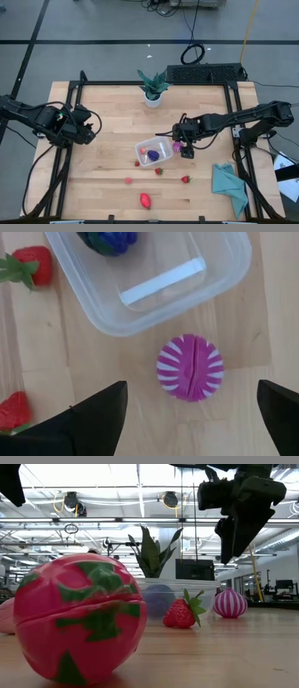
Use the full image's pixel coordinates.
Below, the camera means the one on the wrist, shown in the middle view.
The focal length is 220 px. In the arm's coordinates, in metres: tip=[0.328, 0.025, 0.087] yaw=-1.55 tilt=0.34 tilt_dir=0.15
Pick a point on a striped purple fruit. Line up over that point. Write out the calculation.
Striped purple fruit: at (189, 367)
Going straight down, the gripper lands at: (188, 375)
Offset right in the picture ≈ 0.001 m
Offset up in the picture ≈ 0.006 m
Picture right, in the arm's axes = (cos(yaw), sin(yaw)) = (cos(-1.55), sin(-1.55)) = (0.021, -1.000)
Picture up, in the arm's axes = (-sin(yaw), cos(yaw)) = (1.000, 0.021)
Move = offset right · picture right + offset up · picture up = 0.001 · (0.021, -1.000) + 0.006 · (1.000, 0.021) = (0.006, -0.001) m
New position = tip + move = (0.328, 0.025) + (0.006, -0.001) = (0.334, 0.024) m
Distance to move = √(0.006² + (-0.001)²) = 0.006 m
Lined up already (within 0.02 m)? 0.006 < 0.02, so yes
